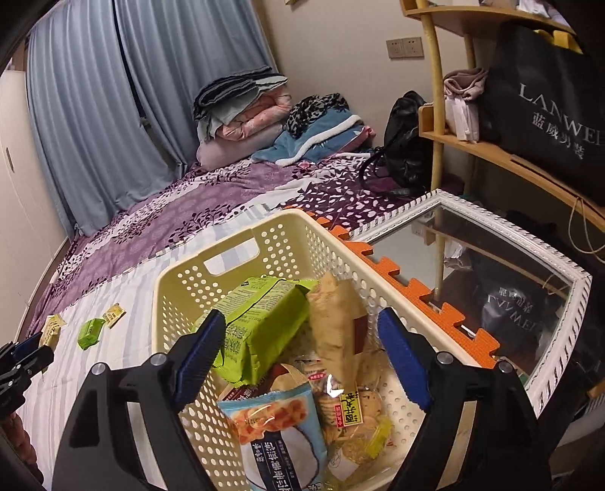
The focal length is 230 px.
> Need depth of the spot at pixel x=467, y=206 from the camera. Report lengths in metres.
Somewhere near 0.38 metres.
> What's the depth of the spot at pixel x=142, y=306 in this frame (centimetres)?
The depth is 37 centimetres.
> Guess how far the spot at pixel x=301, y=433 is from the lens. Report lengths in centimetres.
13 centimetres or so.
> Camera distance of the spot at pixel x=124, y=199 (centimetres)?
Its depth is about 123 centimetres.
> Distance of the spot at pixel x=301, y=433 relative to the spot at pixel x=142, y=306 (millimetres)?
~397 millimetres
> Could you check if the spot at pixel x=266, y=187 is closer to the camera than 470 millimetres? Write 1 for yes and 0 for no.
0
